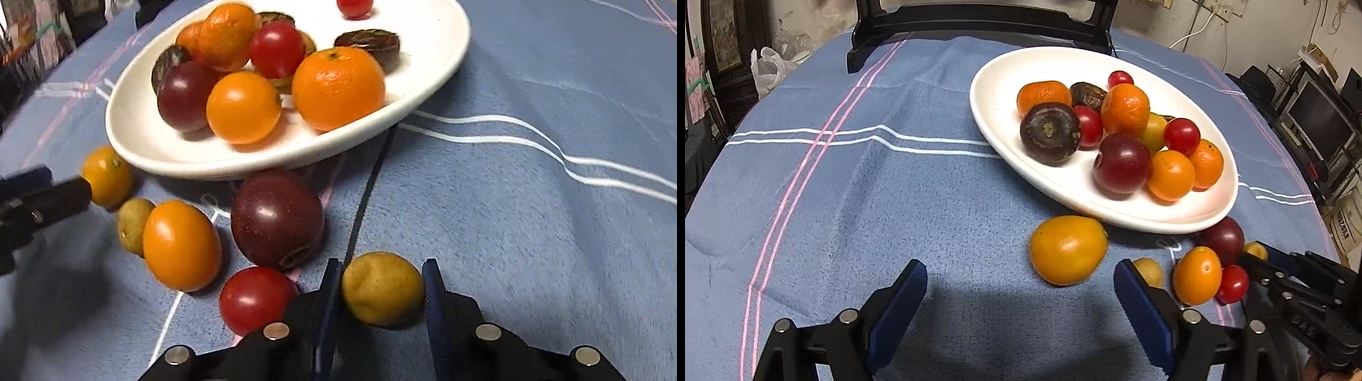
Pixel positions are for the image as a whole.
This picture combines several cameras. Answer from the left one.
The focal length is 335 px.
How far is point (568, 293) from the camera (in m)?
0.117
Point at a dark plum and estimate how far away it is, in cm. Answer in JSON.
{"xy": [277, 219], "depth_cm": 11.4}
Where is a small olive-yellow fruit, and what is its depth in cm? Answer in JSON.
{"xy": [134, 225], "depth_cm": 12.8}
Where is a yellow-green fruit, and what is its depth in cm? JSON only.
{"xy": [384, 290], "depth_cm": 10.7}
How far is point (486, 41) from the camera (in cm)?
24.1
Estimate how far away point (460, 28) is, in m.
0.180
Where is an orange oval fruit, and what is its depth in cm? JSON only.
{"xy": [182, 245], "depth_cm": 10.9}
